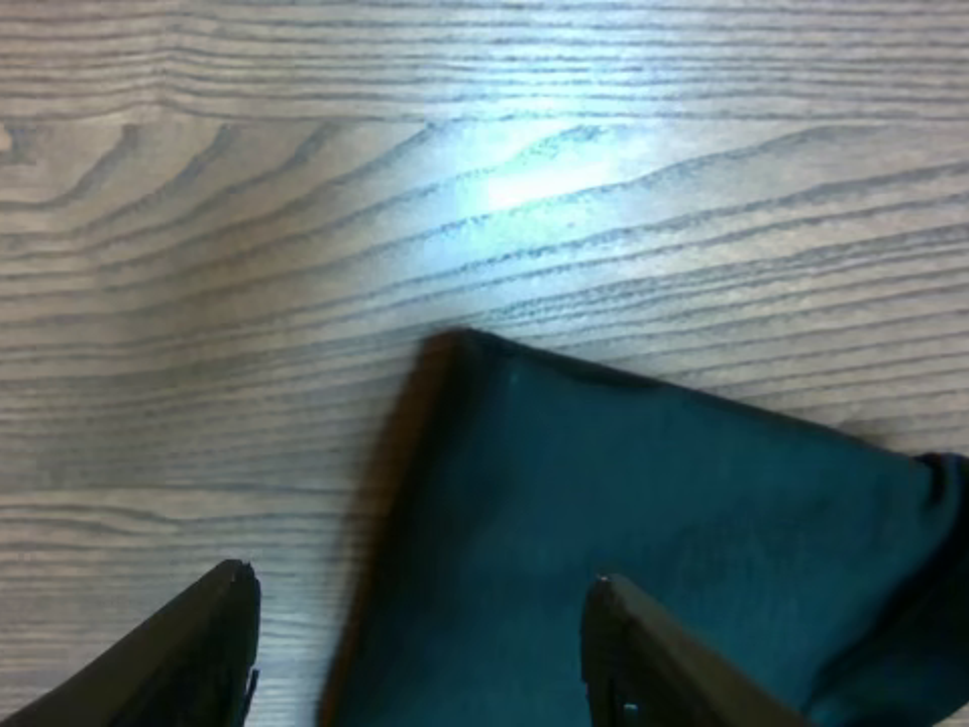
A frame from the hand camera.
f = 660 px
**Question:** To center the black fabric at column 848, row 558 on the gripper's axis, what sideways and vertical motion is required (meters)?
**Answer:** 0.161 right and 0.102 down

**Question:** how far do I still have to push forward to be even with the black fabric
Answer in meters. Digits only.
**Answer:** 0.119

